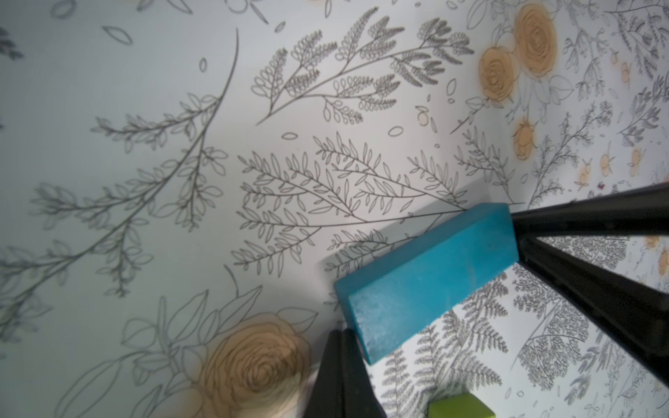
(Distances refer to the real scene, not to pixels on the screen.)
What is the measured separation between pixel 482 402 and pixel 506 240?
0.261 ft

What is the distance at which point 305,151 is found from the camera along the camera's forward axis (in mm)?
90

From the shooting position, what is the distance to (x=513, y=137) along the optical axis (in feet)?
0.437

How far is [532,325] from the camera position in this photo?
146mm

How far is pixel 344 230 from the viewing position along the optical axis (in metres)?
0.097

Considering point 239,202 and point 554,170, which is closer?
point 239,202

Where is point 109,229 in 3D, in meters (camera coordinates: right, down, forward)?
(-0.068, 0.006, 0.069)

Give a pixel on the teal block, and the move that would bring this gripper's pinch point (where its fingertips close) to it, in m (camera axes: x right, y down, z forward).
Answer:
(428,282), offset (0.037, -0.022, 0.001)

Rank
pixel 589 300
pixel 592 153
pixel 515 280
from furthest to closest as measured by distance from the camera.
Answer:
pixel 592 153 → pixel 515 280 → pixel 589 300

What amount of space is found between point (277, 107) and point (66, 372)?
0.098 meters

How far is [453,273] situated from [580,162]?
14.0cm

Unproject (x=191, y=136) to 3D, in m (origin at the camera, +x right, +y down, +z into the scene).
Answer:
(-0.047, -0.022, 0.076)

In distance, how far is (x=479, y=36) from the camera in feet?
0.396

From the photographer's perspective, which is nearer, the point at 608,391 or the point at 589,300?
the point at 589,300

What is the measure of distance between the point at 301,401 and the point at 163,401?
5.0 centimetres

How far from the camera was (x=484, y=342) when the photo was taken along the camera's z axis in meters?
0.130

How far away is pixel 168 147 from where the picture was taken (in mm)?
74

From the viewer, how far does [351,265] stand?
9.9 cm
